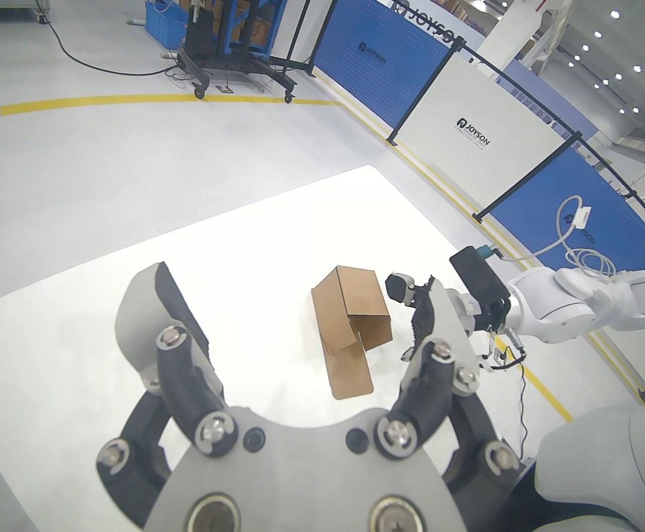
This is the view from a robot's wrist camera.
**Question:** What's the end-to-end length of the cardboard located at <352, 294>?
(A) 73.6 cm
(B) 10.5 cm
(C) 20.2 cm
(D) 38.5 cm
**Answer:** C

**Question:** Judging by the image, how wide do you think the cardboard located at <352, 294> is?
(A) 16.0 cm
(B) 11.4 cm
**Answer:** B

